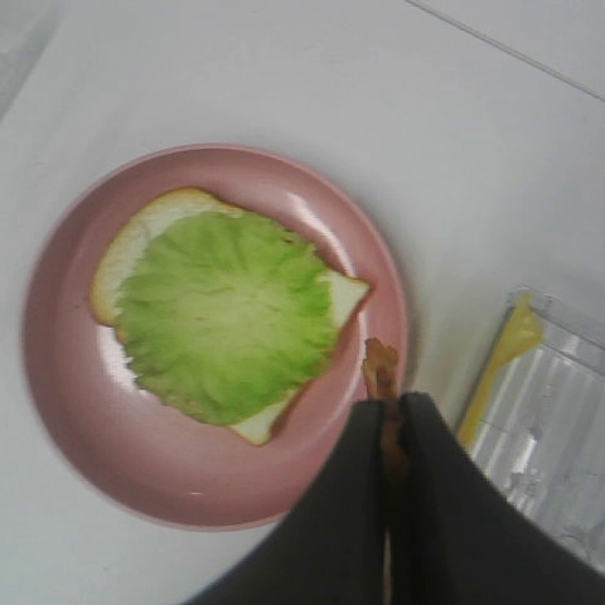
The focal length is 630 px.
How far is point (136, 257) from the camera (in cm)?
34.6
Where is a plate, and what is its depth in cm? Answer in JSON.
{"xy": [183, 472], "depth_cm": 35.0}
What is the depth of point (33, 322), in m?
0.339
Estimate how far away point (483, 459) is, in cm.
37.2
